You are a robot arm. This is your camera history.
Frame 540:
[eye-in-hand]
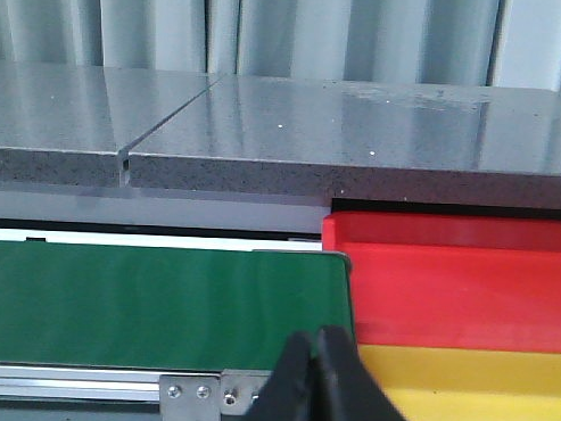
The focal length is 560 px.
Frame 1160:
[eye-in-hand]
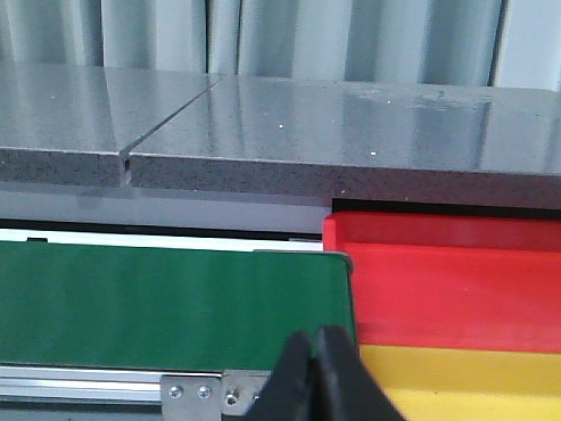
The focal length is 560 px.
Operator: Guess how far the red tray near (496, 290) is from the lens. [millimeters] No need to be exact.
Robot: About 524 mm.
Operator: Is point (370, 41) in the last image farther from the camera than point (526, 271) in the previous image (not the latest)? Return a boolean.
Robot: True
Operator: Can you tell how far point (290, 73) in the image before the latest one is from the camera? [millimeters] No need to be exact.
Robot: About 1262 mm.
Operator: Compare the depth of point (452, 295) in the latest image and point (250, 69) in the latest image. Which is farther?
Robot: Point (250, 69) in the latest image.
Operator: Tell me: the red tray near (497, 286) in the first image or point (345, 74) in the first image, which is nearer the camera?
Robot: The red tray near (497, 286) in the first image.
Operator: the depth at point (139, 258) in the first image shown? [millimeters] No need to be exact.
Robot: About 432 mm.
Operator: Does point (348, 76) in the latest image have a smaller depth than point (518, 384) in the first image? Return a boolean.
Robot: False
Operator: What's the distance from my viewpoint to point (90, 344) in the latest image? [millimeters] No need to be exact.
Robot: About 330 mm.
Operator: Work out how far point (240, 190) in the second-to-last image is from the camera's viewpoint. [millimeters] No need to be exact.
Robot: About 609 mm.
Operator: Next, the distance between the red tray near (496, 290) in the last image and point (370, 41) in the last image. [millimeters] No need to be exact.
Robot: About 807 mm.
